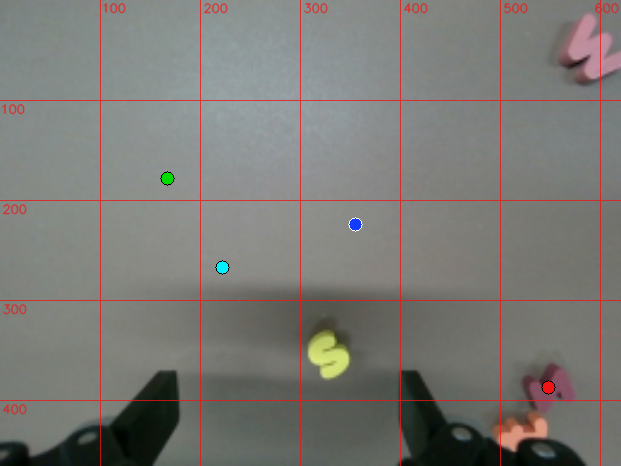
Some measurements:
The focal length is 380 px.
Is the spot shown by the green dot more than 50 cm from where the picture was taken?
No
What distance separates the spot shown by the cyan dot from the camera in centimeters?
Roughly 21.3 cm
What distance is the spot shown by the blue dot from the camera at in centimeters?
Roughly 21.4 cm
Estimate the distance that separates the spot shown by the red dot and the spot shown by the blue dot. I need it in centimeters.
Roughly 15.2 cm
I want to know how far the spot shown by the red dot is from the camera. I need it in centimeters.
Roughly 22.3 cm
